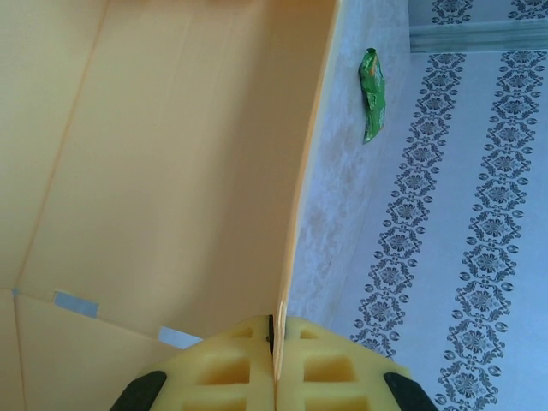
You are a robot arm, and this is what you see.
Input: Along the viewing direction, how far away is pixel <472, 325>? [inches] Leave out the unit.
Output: 19.0
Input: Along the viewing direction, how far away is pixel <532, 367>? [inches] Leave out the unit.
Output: 17.3
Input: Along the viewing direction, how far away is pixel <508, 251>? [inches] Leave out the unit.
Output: 19.9
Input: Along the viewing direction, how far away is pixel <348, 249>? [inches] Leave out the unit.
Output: 21.6
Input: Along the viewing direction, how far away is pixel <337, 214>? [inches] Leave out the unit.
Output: 18.6
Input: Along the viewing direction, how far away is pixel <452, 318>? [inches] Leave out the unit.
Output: 19.5
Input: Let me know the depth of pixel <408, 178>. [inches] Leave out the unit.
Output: 24.1
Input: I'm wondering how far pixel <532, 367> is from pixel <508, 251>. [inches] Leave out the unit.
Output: 6.3
